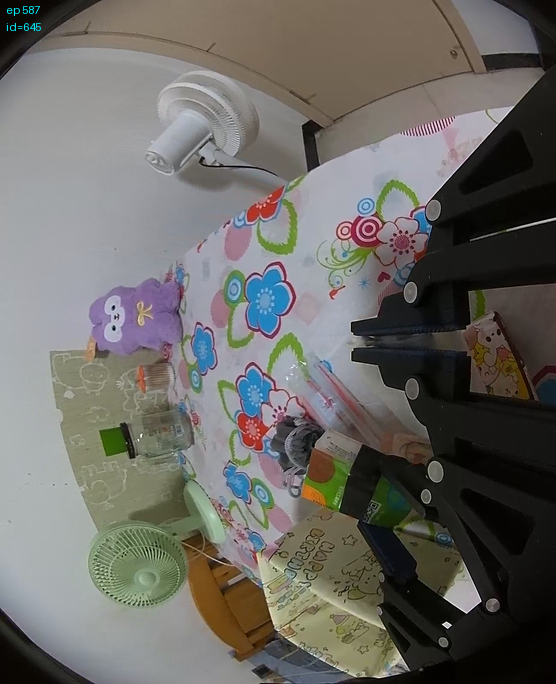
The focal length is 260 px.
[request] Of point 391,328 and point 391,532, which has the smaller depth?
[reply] point 391,328
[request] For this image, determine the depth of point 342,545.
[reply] 17.0 cm
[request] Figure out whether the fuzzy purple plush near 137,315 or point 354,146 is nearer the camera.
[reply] the fuzzy purple plush near 137,315
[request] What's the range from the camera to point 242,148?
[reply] 50.7 cm
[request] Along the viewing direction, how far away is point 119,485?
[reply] 46.2 cm
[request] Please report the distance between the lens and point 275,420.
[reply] 28.9 cm
